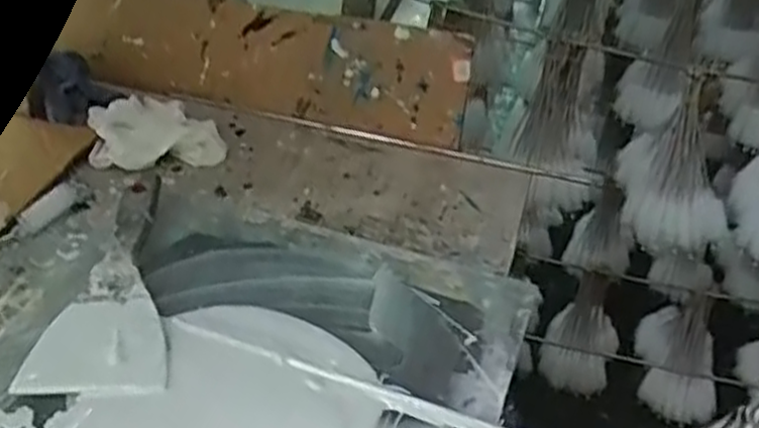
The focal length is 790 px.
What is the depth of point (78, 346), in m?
0.533
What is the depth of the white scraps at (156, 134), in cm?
73.9
